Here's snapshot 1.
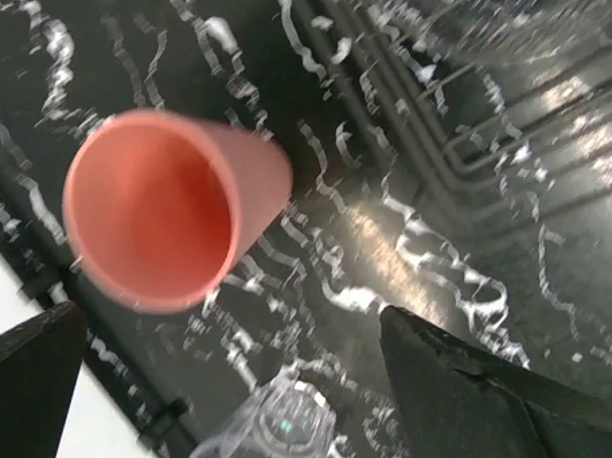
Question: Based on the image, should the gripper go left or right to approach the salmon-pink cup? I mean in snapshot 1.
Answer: left

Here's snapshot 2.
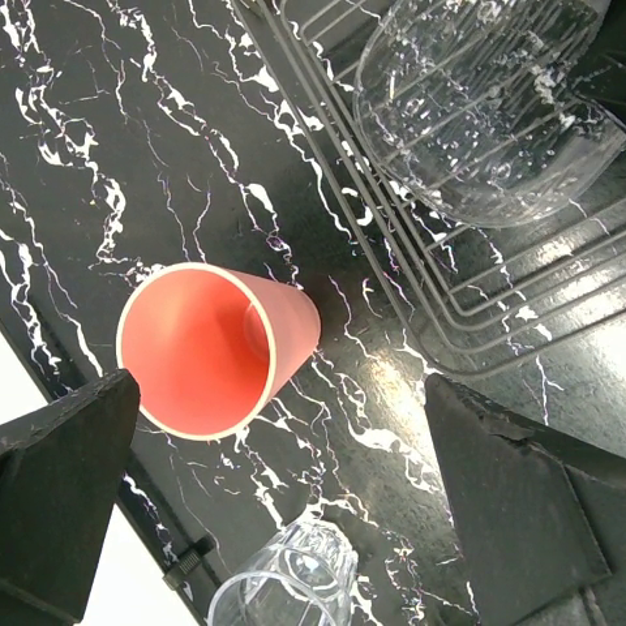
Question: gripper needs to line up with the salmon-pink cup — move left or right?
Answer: left

